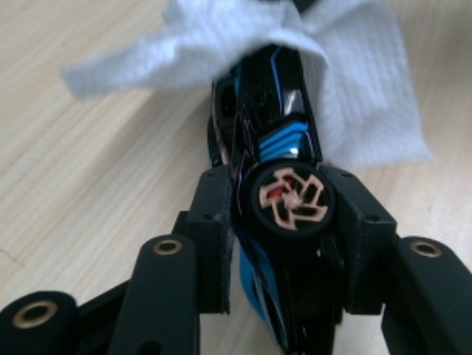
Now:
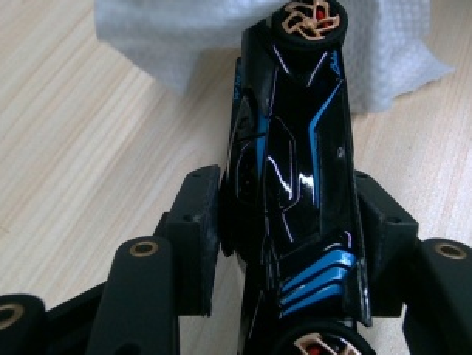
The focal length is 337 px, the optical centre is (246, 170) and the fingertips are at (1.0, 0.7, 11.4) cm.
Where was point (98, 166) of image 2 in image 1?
[121, 206]
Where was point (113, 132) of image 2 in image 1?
[138, 173]
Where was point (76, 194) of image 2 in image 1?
[97, 232]
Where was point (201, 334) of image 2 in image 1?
out of view
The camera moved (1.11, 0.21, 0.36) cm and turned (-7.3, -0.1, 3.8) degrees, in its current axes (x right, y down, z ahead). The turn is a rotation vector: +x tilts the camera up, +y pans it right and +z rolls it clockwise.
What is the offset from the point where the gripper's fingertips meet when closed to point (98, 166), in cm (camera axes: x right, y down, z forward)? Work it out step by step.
Match in image 1: (121, 206)
Lens distortion: small
Without the rotation = (121, 206) rotated by (7.3, 0.1, -3.8) degrees = (124, 171)
Disparity in x = 124 - 98 = 26 px
Pixels from centre = 124 - 246 = -122 px
Depth = (focal length · move right - pixels from centre · move ahead) / disparity = (337 · 1.11 - (-122) · 0.36) / 26 = (374.07 - (-43.92)) / 26 = 417.99 / 26 = 16.1 cm
Right of the camera = (x - centre x) · depth / focal length = (98 - 246) · 16.1 / 337 = -7.1 cm
Down from the camera = (y - centre y) · depth / focal length = (166 - 170) · 16.1 / 337 = -0.2 cm
Offset = (right, down, depth) - fingertips = (-7.1, -0.2, 16.1) - (1.0, 0.7, 11.4) = (-8.1, -0.9, 4.7) cm
Between the fingers? no
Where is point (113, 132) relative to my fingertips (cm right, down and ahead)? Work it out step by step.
Match in image 1: (138, 173)
Lens distortion: small
Without the rotation = (138, 173) rotated by (7.3, 0.1, -3.8) degrees = (137, 137)
Disparity in x = 137 - 113 = 24 px
Pixels from centre = 137 - 246 = -109 px
Depth = (focal length · move right - pixels from centre · move ahead) / disparity = (337 · 1.11 - (-109) · 0.36) / 24 = (374.07 - (-39.24)) / 24 = 413.31 / 24 = 17.2 cm
Right of the camera = (x - centre x) · depth / focal length = (113 - 246) · 17.2 / 337 = -6.8 cm
Down from the camera = (y - centre y) · depth / focal length = (132 - 170) · 17.2 / 337 = -1.9 cm
Offset = (right, down, depth) - fingertips = (-6.8, -1.9, 17.2) - (1.0, 0.7, 11.4) = (-7.8, -2.6, 5.8) cm
Between the fingers? no
